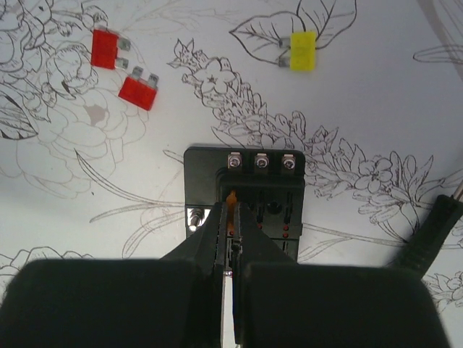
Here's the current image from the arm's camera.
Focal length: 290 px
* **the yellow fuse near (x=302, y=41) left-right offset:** Right by 41 millimeters.
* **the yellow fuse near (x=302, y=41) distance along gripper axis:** 66 millimeters.
